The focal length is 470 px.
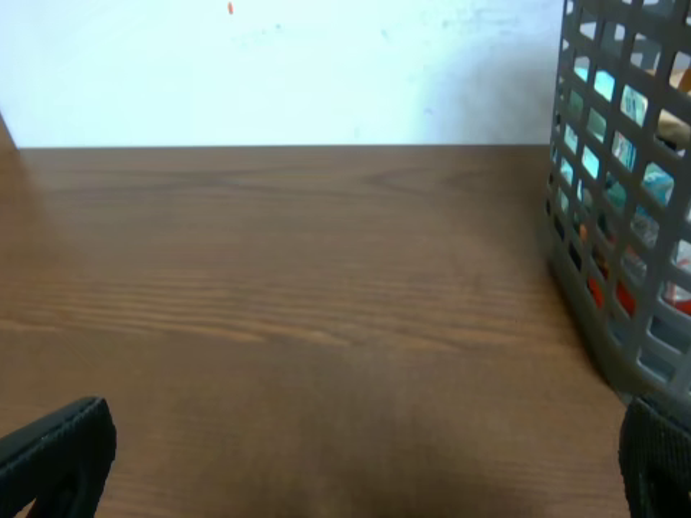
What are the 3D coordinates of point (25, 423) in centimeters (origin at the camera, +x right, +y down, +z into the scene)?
(-20.3, 10.5, 28.8)

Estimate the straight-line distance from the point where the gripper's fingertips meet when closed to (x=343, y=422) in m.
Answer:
0.199

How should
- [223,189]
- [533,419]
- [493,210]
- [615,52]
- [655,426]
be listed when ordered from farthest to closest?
1. [223,189]
2. [493,210]
3. [533,419]
4. [615,52]
5. [655,426]

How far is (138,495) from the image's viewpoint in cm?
24.9

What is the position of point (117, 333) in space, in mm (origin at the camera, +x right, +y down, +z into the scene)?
(-174, 57, 351)

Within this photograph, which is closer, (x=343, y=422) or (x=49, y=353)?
(x=343, y=422)

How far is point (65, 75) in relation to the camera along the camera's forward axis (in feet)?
1.958

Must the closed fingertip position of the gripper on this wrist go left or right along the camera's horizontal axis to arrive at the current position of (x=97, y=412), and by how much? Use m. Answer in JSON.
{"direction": "left", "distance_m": 0.046}

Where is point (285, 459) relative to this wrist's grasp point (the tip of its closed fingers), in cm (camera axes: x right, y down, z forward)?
(-3.1, 8.0, 17.0)

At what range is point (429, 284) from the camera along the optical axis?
385mm

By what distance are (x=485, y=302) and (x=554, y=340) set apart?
2.22 inches

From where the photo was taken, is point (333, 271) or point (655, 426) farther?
point (333, 271)

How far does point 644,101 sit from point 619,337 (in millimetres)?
133

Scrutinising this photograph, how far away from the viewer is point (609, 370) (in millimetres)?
297

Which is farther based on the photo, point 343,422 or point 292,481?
point 343,422

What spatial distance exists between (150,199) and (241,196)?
103 mm

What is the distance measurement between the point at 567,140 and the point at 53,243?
0.468 meters

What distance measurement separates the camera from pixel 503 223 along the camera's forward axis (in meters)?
0.456

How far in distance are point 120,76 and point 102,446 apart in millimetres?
619

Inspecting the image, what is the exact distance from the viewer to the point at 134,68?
22.98 inches

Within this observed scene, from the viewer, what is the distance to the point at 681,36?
189 mm

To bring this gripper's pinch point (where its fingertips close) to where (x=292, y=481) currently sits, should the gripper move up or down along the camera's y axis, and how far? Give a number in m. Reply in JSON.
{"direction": "down", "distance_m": 0.088}

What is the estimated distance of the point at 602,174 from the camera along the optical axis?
27.5 cm

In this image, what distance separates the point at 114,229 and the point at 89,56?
26.5 centimetres

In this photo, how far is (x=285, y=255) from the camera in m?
0.426

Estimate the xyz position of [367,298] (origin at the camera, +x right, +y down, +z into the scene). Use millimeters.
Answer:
(17, 32, 374)

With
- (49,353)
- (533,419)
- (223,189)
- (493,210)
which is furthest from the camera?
(223,189)
